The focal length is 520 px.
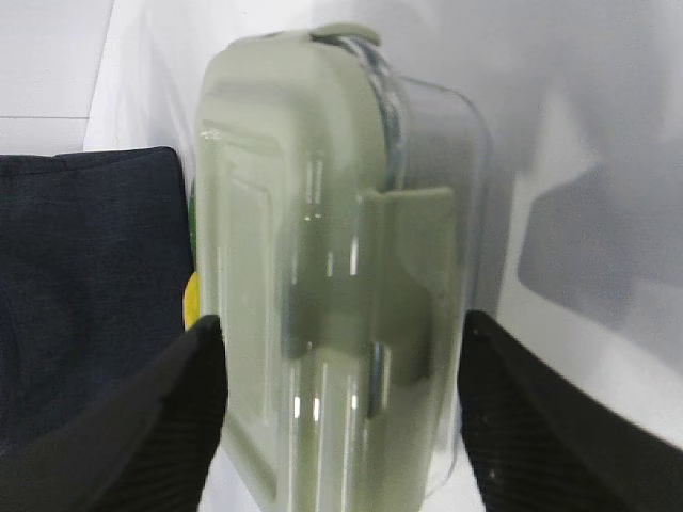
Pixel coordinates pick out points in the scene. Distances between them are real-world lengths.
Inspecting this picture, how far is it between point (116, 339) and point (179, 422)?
0.29 meters

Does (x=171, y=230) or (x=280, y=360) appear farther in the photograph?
(x=171, y=230)

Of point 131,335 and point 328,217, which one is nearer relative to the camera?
point 328,217

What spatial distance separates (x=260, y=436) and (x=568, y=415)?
97 mm

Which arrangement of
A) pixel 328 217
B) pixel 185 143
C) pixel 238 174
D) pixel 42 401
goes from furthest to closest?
1. pixel 185 143
2. pixel 42 401
3. pixel 238 174
4. pixel 328 217

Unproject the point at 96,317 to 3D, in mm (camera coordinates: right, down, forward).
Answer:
(-158, 52, 338)

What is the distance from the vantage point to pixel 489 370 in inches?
3.78

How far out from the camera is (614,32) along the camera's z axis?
112 mm

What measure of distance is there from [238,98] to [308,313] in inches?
2.31

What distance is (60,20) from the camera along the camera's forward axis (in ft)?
1.91

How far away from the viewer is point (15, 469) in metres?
0.06

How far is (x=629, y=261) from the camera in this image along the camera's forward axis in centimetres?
11.6

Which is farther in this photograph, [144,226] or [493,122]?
[144,226]

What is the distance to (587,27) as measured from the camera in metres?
0.12

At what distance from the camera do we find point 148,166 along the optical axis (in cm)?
37.5

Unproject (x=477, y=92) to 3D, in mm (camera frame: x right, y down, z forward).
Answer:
(37, -40, 145)

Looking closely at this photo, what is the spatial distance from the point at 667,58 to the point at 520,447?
0.08 m

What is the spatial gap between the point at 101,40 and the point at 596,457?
0.69 meters

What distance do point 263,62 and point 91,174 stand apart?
10.90 inches

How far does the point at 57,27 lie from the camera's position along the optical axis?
0.59m

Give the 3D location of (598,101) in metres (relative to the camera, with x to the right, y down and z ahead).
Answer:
(0.057, -0.030, 0.117)

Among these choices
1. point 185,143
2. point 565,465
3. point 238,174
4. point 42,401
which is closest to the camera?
point 565,465

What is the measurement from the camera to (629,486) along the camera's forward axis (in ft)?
0.19
